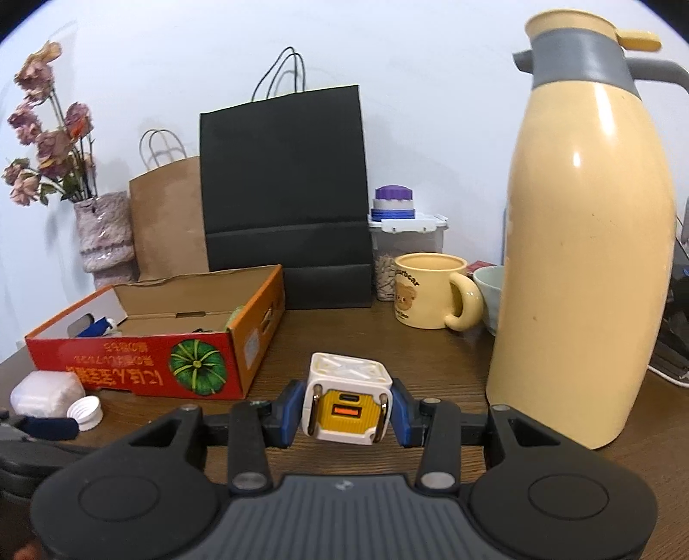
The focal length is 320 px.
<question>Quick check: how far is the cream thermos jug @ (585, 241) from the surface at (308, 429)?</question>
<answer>17.3 centimetres</answer>
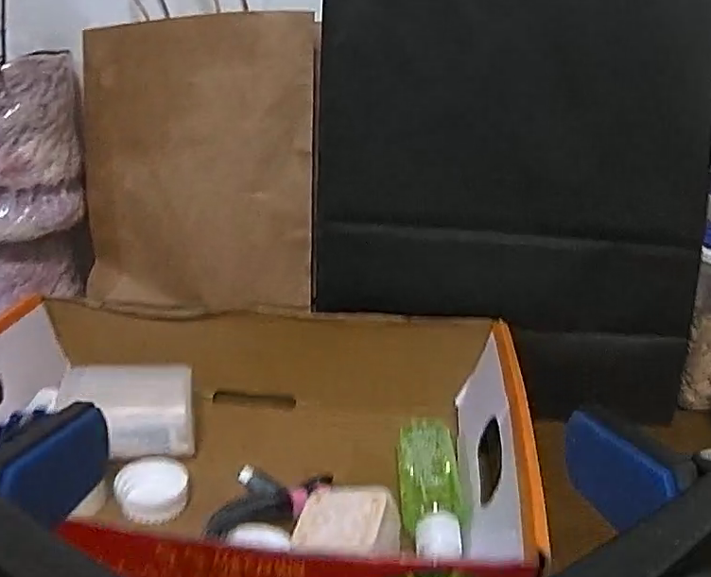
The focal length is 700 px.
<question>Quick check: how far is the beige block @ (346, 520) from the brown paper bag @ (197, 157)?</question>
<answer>31.1 centimetres</answer>
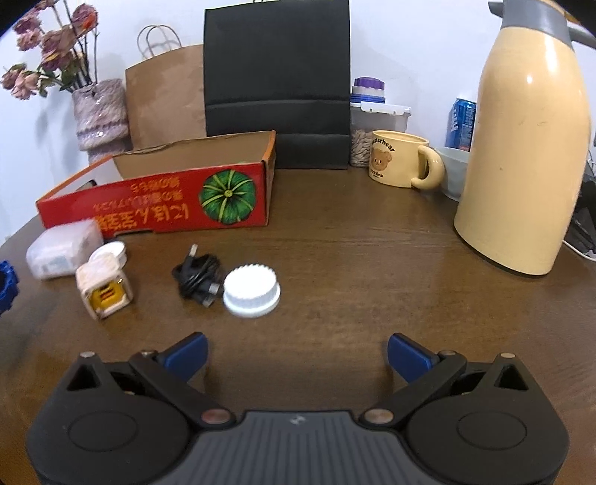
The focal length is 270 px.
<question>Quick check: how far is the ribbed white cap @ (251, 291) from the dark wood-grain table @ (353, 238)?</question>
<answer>12.9 centimetres</answer>
